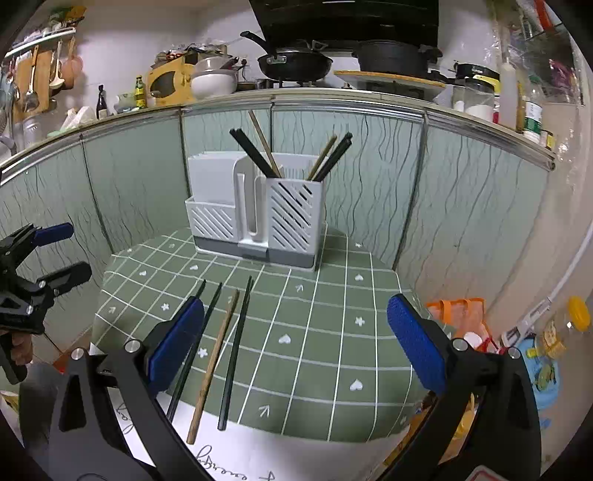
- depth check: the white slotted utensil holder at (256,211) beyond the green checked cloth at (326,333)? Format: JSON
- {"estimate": true}
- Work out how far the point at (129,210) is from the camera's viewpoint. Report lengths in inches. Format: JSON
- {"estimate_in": 28}
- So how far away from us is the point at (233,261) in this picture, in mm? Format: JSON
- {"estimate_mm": 410}
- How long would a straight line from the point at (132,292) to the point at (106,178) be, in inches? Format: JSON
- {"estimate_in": 21}
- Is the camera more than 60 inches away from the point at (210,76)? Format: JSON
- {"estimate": false}
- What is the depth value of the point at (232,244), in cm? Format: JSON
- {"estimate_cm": 40}
